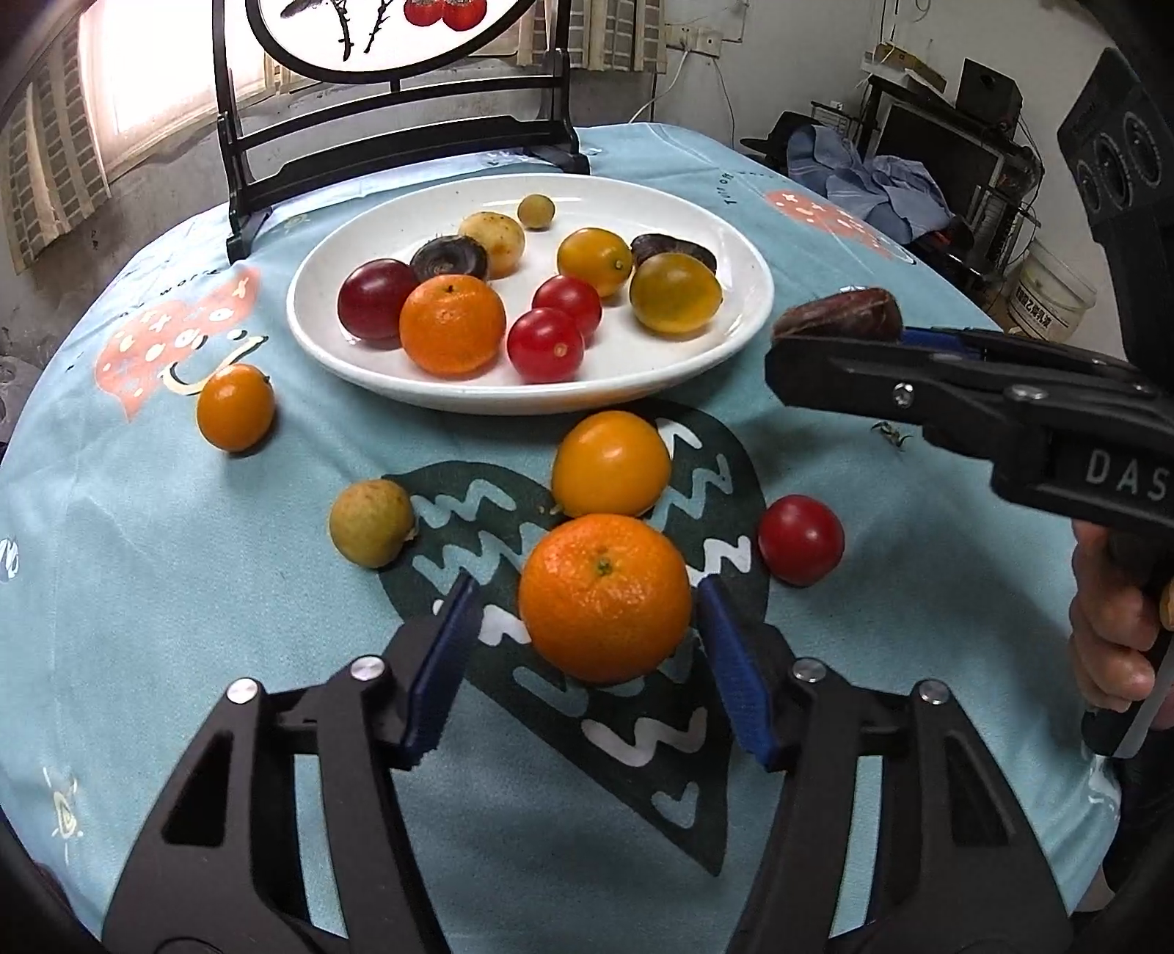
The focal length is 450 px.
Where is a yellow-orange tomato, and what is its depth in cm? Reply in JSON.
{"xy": [611, 463], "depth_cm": 13.3}
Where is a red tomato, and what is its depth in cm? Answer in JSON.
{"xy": [800, 540], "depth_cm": 12.8}
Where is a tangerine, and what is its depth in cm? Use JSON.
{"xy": [606, 596], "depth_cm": 9.9}
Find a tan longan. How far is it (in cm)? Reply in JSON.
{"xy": [373, 523], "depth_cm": 12.5}
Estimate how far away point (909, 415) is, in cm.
8.1
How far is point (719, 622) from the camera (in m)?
0.094
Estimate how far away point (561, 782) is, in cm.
10.0
